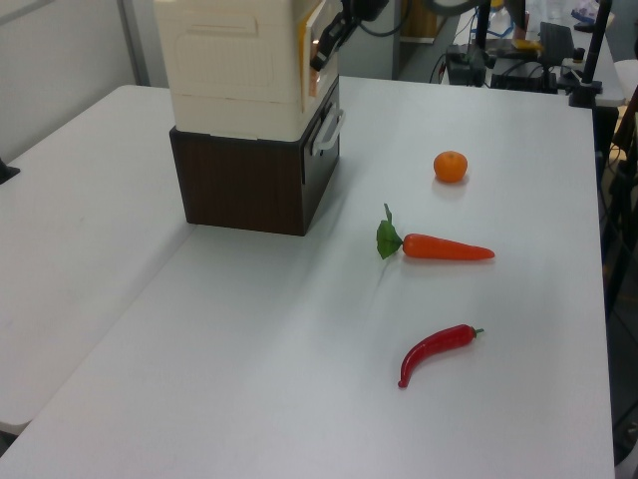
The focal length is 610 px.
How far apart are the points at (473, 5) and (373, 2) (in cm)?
18.0
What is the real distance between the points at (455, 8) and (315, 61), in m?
0.29
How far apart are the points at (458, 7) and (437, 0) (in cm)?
3.1
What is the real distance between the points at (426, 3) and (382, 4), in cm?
12.9
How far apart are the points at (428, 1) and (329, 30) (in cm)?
18.7
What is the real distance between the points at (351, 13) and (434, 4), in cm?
17.1
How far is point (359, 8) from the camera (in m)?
0.96
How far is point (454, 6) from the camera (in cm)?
82.9
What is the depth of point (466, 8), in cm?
83.5
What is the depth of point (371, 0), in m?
0.95
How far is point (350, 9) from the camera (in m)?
0.96
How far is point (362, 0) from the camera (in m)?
0.95
